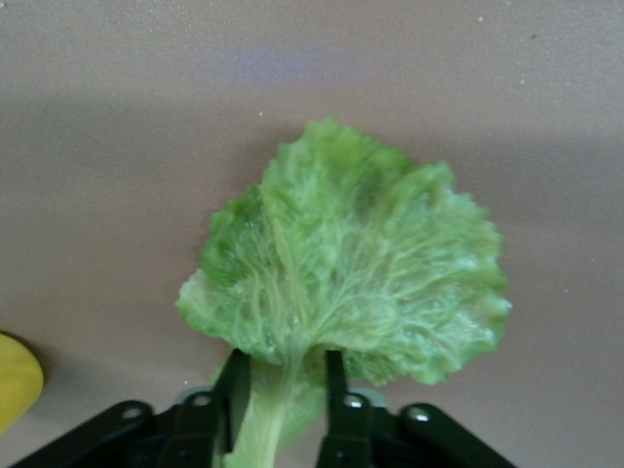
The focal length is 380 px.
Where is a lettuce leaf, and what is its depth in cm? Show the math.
Location: (351, 264)
Edges: (211, 335), (474, 202)
Span in the image = √((474 − 211)² + (335 − 202)²) = 295 px
Physical span ≈ 11.2 cm
Distance = focal length × physical span ÷ span in the image = 380 × 11.2 ÷ 295 = 14.4 cm
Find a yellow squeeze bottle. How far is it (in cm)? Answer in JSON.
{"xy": [16, 381], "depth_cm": 16.9}
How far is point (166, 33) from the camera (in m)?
0.127
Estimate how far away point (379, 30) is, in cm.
12.3
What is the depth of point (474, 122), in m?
0.132
